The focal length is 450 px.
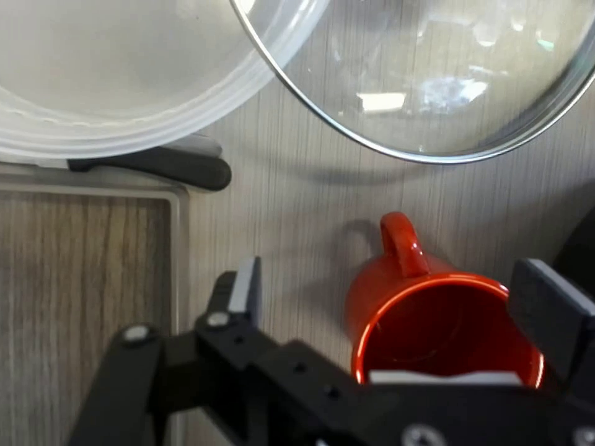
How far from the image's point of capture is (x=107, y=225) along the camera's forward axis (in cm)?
29.1

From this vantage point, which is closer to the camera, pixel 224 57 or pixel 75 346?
pixel 224 57

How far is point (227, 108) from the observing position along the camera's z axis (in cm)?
22.1

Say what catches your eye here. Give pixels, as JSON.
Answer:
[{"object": "glass lid", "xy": [440, 105]}]

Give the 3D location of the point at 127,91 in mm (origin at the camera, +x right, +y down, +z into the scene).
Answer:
(-103, -80, 275)

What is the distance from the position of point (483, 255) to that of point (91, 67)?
0.881ft

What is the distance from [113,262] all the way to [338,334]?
153mm

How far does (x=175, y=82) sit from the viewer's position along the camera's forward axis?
0.270 meters

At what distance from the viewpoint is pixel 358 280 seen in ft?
0.913

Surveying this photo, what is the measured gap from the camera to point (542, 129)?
0.251 metres

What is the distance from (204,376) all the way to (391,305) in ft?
0.384

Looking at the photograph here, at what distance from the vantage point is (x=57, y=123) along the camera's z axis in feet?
0.823

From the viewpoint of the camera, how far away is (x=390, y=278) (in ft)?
0.762

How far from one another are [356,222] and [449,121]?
83 mm

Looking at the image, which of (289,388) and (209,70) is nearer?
(289,388)

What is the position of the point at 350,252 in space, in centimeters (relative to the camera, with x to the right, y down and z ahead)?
(3.4, 1.9, 28.9)

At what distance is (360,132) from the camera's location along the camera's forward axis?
279mm

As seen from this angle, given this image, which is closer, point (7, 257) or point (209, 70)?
point (209, 70)
